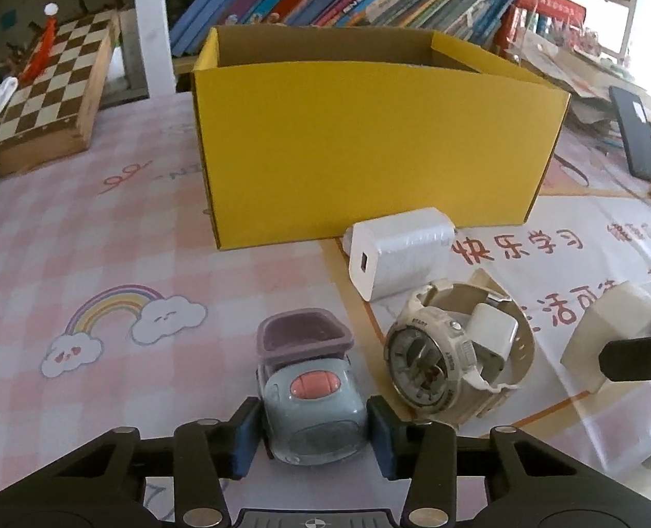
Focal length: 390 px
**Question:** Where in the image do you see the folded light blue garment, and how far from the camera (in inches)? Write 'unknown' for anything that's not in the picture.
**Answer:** unknown

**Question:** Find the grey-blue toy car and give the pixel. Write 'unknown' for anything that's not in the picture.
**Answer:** x=310, y=405

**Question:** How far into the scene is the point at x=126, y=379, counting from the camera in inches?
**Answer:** 6.7 in

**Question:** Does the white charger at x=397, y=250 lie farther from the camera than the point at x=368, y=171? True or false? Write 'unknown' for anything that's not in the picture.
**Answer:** False

